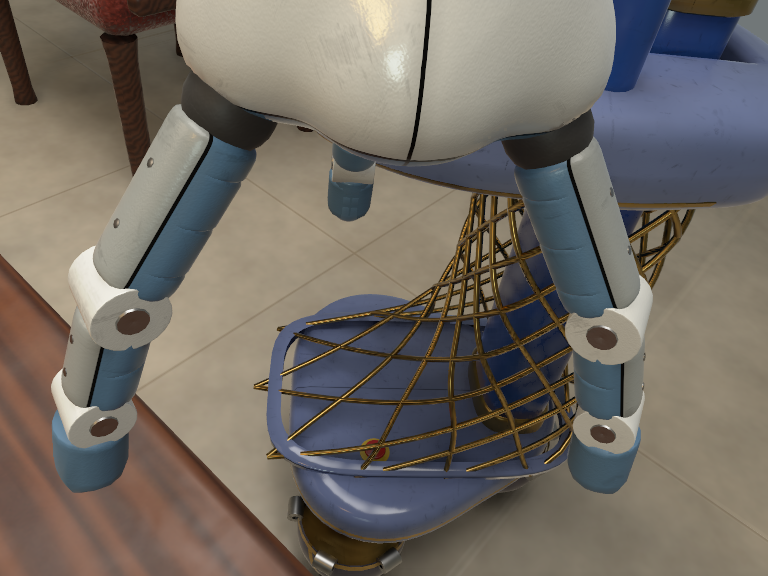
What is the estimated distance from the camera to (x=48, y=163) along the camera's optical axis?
1.863 m

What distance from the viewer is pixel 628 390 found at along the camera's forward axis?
0.159m

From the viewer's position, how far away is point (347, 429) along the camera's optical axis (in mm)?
1030

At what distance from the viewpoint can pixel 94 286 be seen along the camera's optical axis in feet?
0.437

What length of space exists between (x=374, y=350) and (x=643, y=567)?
25.65 inches

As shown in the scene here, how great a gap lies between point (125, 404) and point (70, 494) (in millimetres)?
254

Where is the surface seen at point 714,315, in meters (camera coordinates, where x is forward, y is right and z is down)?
(1.719, 0.895, 0.075)

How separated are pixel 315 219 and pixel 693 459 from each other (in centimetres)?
112.8

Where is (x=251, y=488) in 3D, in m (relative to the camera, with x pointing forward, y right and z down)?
(1.214, -0.254, 0.384)

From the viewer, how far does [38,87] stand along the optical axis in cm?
215.6

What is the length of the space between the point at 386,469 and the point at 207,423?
49.5 centimetres

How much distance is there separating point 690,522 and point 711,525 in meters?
0.043

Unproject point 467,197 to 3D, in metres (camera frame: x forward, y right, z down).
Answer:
(1.982, 0.261, -0.283)

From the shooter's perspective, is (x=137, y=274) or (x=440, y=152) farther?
(x=137, y=274)

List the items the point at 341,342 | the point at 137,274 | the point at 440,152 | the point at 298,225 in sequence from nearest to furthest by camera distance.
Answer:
the point at 440,152 < the point at 137,274 < the point at 341,342 < the point at 298,225

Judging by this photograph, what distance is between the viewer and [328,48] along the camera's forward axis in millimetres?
101

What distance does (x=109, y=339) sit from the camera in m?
0.136

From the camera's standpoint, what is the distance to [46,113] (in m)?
2.049

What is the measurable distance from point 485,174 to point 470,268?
0.537 meters

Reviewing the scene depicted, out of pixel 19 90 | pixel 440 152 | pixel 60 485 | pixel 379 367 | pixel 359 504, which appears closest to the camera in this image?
pixel 440 152

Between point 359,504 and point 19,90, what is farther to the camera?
point 19,90

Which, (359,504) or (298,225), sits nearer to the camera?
(359,504)

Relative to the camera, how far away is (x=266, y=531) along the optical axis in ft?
1.194
